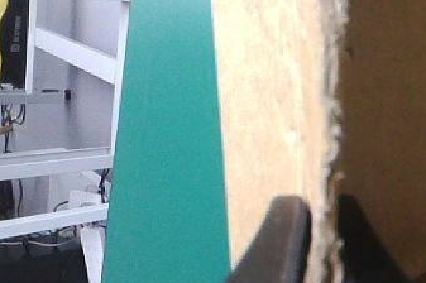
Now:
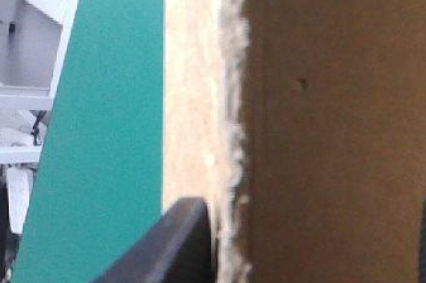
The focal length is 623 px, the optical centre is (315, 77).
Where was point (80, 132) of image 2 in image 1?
[137, 178]
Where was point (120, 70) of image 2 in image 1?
[165, 115]
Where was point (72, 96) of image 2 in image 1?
[126, 147]
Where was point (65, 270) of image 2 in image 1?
out of view
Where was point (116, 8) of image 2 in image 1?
[154, 58]
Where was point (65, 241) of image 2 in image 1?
out of view
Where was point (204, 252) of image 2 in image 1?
on the gripper
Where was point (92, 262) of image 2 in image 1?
out of view
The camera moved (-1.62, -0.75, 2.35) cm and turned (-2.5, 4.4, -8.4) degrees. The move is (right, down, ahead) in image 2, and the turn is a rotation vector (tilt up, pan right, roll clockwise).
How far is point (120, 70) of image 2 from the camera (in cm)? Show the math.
Same point in image 1: (165, 115)
Lens distortion: small
With the camera's turn undone = (165, 115) rotated by (2.5, -4.4, 8.4) degrees = (112, 62)
Shift in x = 112 − 120 = -8 px, too small to triangulate
Depth by eye ≈ 54.3 cm
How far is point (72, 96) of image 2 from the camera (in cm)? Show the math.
Same point in image 1: (126, 147)
Lens distortion: small
With the camera's turn undone = (126, 147) rotated by (2.5, -4.4, 8.4) degrees = (67, 89)
Shift in y = 89 − 96 = -7 px, too small to triangulate
Depth by eye ≈ 60.6 cm
